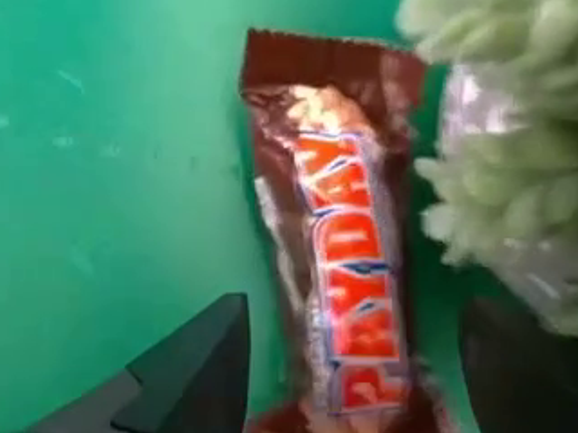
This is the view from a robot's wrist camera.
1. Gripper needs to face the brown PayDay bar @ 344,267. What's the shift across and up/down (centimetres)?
Left 0.1 centimeters, up 0.9 centimeters
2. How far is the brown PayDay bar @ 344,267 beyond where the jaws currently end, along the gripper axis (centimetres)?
Roughly 0.8 centimeters
